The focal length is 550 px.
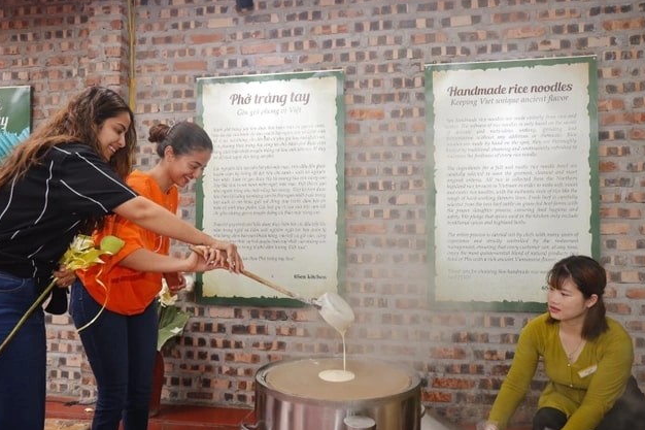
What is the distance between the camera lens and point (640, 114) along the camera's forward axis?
115 inches

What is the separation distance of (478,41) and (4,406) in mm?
2759

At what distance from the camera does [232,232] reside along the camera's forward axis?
3269mm

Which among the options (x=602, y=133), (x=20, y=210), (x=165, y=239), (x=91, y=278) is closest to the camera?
(x=20, y=210)

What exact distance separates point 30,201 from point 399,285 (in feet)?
6.56

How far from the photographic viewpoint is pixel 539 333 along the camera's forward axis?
243 cm

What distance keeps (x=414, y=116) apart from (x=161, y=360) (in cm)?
194

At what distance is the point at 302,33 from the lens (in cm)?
324

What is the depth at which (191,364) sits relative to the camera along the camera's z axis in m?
3.31

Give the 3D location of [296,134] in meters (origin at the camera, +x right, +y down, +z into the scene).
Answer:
(-0.15, -0.47, 3.21)

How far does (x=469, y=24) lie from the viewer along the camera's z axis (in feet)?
10.1

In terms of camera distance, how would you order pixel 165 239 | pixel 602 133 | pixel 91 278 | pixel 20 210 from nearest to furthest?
pixel 20 210 < pixel 91 278 < pixel 165 239 < pixel 602 133

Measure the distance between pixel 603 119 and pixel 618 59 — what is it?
0.32 metres

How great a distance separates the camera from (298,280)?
10.5 feet

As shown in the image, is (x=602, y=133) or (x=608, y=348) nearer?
(x=608, y=348)

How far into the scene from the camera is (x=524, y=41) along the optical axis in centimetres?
302

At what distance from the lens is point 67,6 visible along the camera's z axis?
3.46m

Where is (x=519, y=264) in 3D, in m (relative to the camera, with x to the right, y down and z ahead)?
(1.05, 0.26, 2.97)

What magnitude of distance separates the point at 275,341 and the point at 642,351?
1959mm

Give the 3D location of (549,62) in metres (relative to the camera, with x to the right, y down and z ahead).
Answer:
(1.21, -0.81, 2.97)

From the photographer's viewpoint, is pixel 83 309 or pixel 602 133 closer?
pixel 83 309

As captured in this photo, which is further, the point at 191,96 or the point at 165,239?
the point at 191,96

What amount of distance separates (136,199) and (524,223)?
2063 mm
